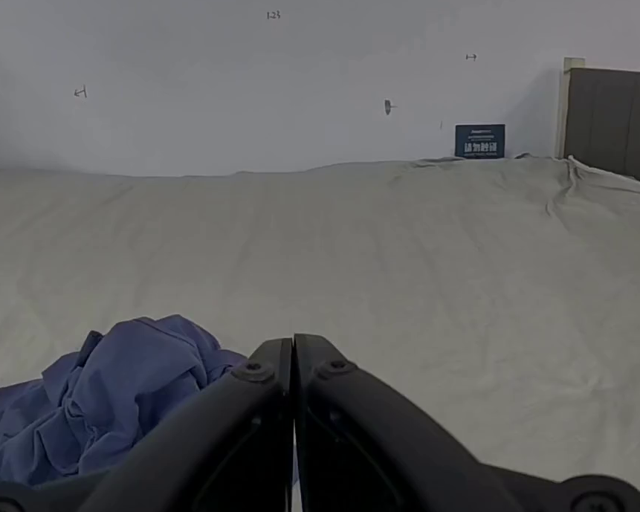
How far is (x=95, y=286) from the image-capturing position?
578 mm

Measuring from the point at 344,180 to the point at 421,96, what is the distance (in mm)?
392

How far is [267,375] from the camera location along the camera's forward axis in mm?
93

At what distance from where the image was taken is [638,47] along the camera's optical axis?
1.13m

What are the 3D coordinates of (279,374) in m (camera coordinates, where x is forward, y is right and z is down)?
(0.095, -0.009, 0.027)

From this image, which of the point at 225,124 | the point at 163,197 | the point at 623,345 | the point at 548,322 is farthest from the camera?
the point at 225,124

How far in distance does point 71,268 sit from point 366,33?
995mm

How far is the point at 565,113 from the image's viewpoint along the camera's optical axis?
1148 mm

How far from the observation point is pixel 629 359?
406 mm

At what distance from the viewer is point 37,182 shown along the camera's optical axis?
1.06m

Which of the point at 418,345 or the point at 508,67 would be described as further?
the point at 508,67

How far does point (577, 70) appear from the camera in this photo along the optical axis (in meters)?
1.04

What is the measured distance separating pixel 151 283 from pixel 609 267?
704 millimetres

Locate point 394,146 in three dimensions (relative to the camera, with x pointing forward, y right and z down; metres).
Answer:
(1.254, 0.231, -0.329)

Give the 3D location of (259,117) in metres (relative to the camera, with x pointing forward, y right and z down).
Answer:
(1.199, -0.182, -0.408)

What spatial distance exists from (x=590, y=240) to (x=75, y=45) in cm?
146.6

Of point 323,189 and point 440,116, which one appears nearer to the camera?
point 323,189

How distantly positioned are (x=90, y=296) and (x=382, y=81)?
3.254 feet

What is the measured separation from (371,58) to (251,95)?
0.38m

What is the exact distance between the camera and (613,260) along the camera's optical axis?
592mm

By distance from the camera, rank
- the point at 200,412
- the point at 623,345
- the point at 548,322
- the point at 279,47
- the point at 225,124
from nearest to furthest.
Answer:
1. the point at 200,412
2. the point at 623,345
3. the point at 548,322
4. the point at 279,47
5. the point at 225,124

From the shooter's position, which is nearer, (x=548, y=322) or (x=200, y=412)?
(x=200, y=412)

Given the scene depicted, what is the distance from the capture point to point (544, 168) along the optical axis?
105.3 cm
